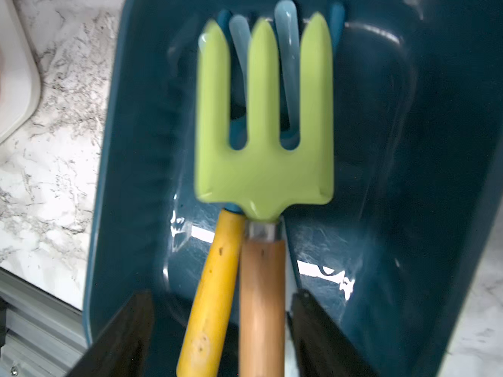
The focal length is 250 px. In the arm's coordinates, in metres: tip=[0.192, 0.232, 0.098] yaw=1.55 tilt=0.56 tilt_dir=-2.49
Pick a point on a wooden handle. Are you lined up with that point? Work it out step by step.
Wooden handle: at (264, 256)
Spot straight below the gripper: (248, 267)
Gap right in the picture: about 0.007 m
Gap up in the picture: about 0.006 m
Picture right, in the arm's axes = (cos(yaw), sin(yaw)) = (cos(1.55), sin(1.55)) = (0.021, 1.000)
Picture up, in the arm's axes = (-sin(yaw), cos(yaw)) = (-1.000, 0.021)
Move = gap right * picture right + gap up * picture up = 0.007 * (0.021, 1.000) + 0.006 * (-1.000, 0.021) = (-0.006, 0.007) m
Target = tip + move = (0.192, 0.232) + (-0.006, 0.007) = (0.186, 0.239) m
Length of the move = sqrt((-0.006)^2 + 0.007^2) = 0.009 m
Lined up (within 0.02 m)? 0.009 < 0.02, so yes
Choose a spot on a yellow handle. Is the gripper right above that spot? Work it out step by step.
Yellow handle: at (201, 353)
Spot straight below the gripper: (248, 267)
Gap right in the picture: about -0.027 m
Gap up in the picture: about -0.049 m
Picture right, in the arm's axes = (cos(yaw), sin(yaw)) = (cos(1.55), sin(1.55)) = (0.021, 1.000)
Picture up, in the arm's axes = (-sin(yaw), cos(yaw)) = (-1.000, 0.021)
Move = gap right * picture right + gap up * picture up = -0.027 * (0.021, 1.000) + (-0.049) * (-1.000, 0.021) = (0.048, -0.028) m
Target = tip + move = (0.192, 0.232) + (0.048, -0.028) = (0.240, 0.204) m
Length of the move = sqrt(0.048^2 + (-0.028)^2) = 0.056 m
Lined up (within 0.02 m)? 0.056 >= 0.02, so no
